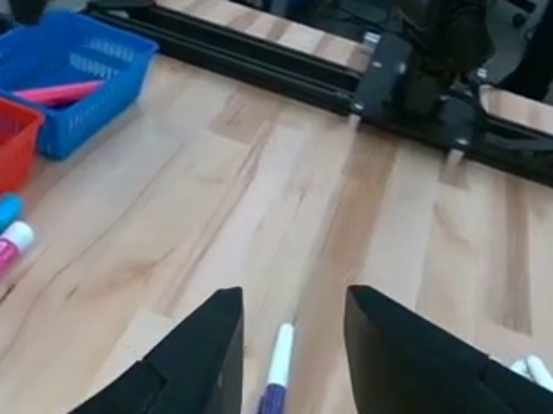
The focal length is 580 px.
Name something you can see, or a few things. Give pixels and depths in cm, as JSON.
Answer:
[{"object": "purple marker", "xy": [272, 389], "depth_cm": 34.4}]

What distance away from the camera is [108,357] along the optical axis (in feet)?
1.141

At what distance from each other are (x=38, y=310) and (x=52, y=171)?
0.143 metres

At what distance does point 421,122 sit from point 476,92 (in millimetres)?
85

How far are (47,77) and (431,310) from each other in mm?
409

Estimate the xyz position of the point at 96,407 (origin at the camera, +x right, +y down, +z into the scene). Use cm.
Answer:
(-2.0, 2.2, 6.2)

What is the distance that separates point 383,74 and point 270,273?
32.0 cm

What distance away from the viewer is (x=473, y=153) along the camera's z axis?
0.604 meters

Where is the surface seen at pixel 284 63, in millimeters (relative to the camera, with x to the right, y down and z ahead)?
(8, -161, 657)

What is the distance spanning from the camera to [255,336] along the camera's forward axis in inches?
15.13

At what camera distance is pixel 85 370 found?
1.109 feet

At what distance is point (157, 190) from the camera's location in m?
0.471

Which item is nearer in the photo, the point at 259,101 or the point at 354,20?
the point at 259,101

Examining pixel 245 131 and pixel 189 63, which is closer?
pixel 245 131

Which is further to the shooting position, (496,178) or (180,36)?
(180,36)

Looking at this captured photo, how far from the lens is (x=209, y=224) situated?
45.5 cm

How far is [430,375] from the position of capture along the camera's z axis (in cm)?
7.1

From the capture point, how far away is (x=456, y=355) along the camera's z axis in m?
0.078
